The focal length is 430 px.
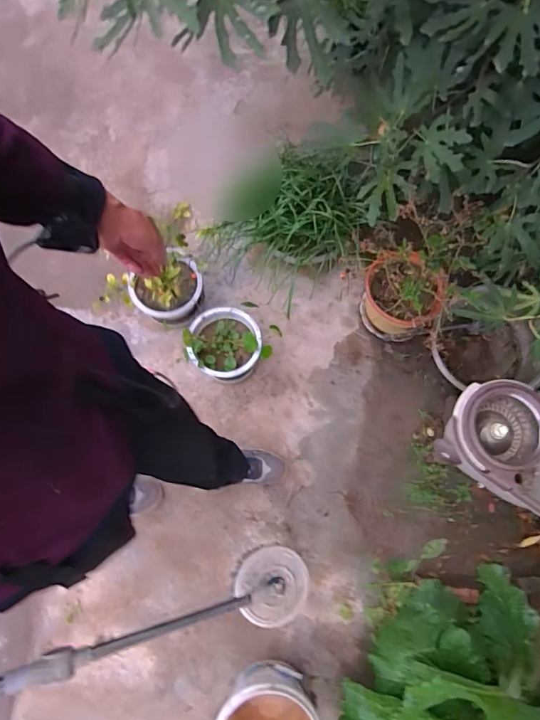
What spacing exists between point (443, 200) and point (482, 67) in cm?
31.5

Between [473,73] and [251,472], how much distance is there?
124.7cm

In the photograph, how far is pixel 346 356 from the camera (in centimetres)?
146.8

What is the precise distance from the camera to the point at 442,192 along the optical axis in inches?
52.09

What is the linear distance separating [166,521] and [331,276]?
98.5 cm

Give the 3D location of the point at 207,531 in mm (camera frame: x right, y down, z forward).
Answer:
(-185, 537, 1281)

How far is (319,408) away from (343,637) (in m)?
0.693

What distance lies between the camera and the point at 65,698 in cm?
114.5

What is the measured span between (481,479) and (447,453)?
122mm

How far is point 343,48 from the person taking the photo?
1.589 metres

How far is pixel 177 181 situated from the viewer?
174.4 cm

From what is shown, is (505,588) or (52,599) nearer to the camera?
(505,588)

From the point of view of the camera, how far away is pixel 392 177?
1324 millimetres

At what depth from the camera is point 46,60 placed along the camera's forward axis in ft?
6.350

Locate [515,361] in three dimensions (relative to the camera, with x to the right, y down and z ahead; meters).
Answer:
(0.827, 0.019, 1.403)

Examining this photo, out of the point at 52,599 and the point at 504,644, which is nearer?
the point at 504,644

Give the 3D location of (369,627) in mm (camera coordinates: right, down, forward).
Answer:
(296, 792, 1170)

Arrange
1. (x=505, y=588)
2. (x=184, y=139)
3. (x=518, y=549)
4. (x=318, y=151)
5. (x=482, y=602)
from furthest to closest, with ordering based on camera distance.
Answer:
(x=184, y=139) > (x=318, y=151) > (x=518, y=549) > (x=482, y=602) > (x=505, y=588)

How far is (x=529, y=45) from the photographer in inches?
40.99

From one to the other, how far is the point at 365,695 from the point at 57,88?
93.03 inches

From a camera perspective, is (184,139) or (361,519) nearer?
(361,519)

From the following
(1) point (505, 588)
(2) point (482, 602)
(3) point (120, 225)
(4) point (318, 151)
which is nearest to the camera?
(3) point (120, 225)

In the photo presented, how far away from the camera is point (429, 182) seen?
4.251 feet
